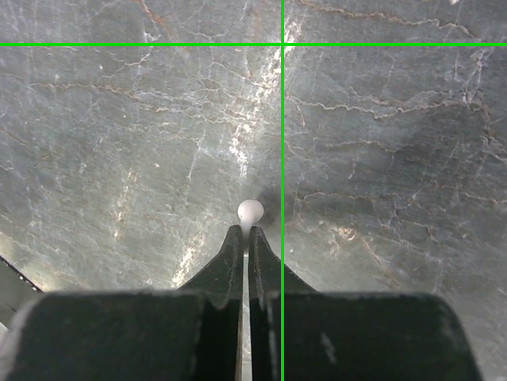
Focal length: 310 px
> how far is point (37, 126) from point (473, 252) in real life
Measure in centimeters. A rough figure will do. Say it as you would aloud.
Twenty-seven centimetres
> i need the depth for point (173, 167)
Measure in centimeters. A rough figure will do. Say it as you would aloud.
Eighteen centimetres
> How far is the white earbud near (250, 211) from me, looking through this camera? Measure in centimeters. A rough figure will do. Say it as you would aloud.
Fifteen centimetres
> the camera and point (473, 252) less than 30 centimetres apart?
Yep
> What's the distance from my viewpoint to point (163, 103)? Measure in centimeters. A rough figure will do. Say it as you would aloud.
Seventeen centimetres
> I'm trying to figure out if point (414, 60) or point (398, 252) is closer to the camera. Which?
Point (414, 60)
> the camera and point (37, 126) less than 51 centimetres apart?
Yep
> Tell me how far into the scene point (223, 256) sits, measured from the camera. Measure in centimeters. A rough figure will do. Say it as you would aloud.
Ten centimetres
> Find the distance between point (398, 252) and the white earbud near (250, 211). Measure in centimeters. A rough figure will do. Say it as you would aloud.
Seven centimetres
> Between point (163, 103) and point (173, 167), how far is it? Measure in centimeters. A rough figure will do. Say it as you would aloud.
Four centimetres
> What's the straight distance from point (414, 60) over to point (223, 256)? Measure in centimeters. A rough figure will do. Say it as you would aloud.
Ten centimetres
